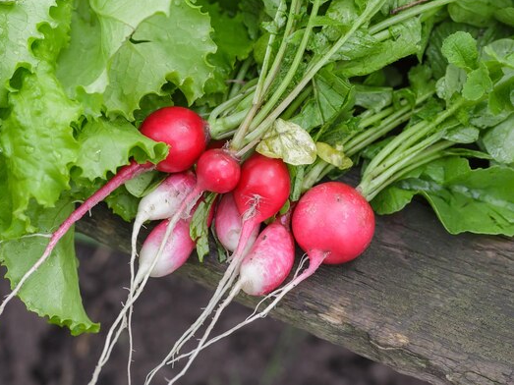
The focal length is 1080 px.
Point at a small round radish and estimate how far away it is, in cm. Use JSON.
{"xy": [318, 237], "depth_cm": 40.6}
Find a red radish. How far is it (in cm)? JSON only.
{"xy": [178, 159], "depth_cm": 40.8}
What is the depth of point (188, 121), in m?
0.407
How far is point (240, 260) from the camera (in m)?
0.411
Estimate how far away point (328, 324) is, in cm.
41.1
